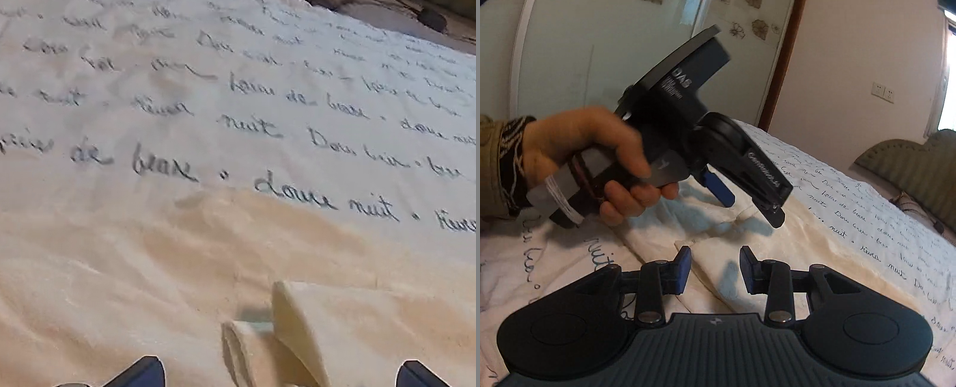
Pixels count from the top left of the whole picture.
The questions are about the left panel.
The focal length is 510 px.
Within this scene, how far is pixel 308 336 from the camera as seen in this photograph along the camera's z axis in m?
0.162

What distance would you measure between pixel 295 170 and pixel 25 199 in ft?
0.530

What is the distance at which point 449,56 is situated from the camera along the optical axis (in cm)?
69.7

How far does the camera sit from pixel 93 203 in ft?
0.770

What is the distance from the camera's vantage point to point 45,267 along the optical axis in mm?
178

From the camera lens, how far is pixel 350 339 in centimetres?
16.6

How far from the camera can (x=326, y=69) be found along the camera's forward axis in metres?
0.472

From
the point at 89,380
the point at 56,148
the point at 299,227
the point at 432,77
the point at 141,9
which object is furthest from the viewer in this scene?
the point at 432,77

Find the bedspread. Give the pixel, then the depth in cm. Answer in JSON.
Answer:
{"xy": [159, 61], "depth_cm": 38.1}

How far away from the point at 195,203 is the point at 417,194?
17.8 cm

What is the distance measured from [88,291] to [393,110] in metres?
0.347

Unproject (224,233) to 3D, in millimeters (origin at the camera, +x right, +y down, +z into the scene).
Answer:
(-6, 17, 214)

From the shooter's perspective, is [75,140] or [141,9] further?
[141,9]

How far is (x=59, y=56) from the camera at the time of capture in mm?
348

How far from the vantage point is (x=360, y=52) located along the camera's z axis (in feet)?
1.806

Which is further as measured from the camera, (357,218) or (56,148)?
(357,218)

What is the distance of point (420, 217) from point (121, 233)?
0.644 feet

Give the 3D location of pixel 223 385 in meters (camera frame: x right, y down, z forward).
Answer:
(-0.006, 0.067, 0.169)
